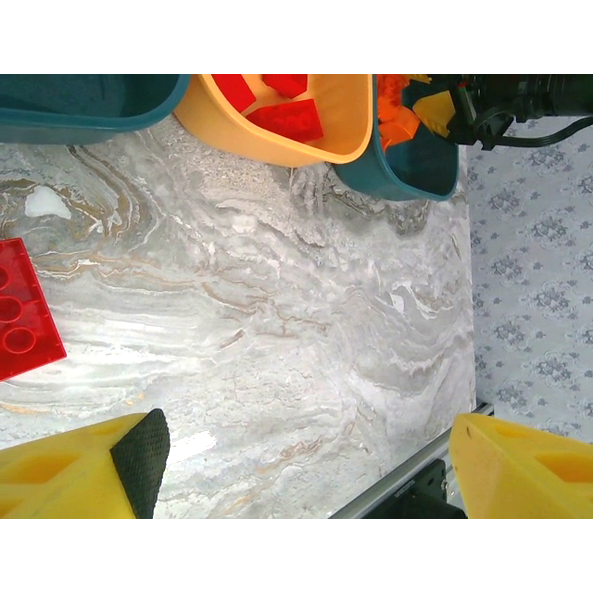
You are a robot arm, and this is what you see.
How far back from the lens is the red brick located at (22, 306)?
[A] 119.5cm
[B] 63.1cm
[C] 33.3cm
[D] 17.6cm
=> D
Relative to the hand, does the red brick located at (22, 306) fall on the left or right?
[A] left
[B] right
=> A
